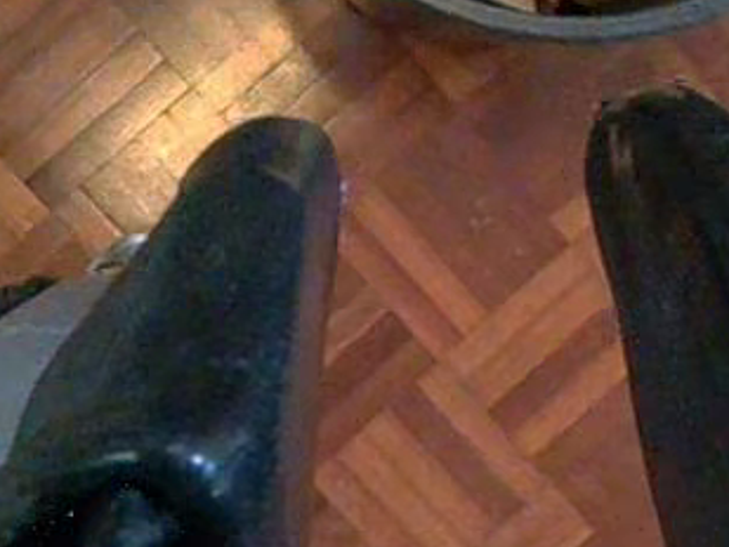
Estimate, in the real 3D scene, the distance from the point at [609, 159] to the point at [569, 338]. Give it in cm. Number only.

59.1

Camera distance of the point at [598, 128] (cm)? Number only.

9.5

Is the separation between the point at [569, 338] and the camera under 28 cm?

No.

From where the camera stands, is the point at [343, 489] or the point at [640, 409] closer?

point at [640, 409]

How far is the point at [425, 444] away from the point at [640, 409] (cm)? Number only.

60.3

